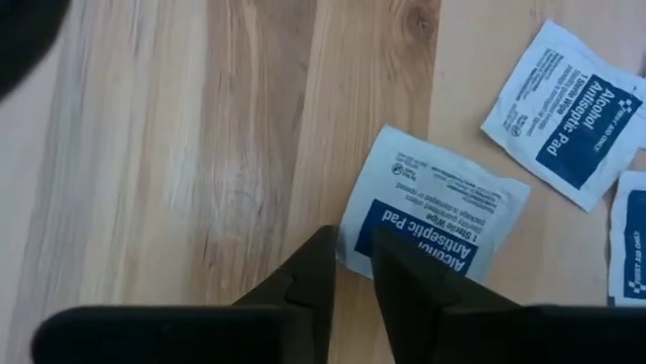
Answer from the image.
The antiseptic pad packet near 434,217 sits 1.1 in from the gripper's fingertips.
